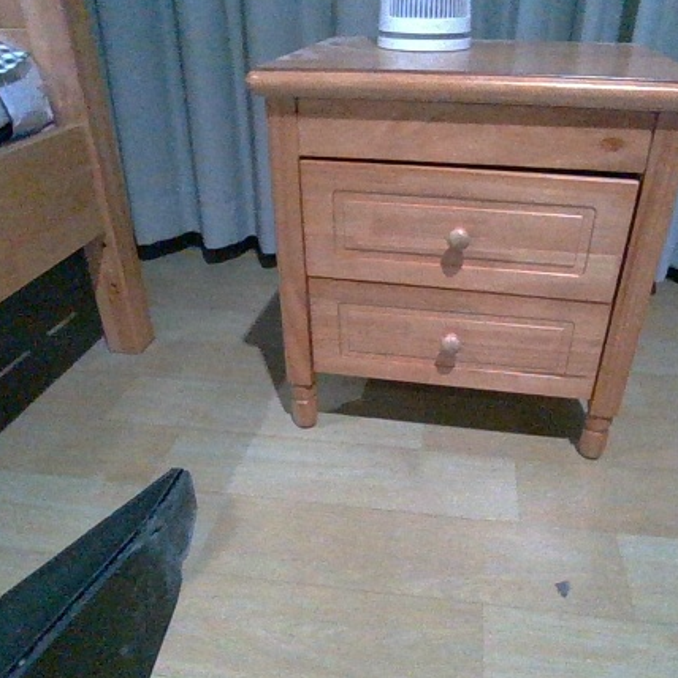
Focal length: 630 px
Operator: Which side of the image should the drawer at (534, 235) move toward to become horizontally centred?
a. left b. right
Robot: a
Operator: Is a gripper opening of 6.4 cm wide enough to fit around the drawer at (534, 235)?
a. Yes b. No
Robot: b
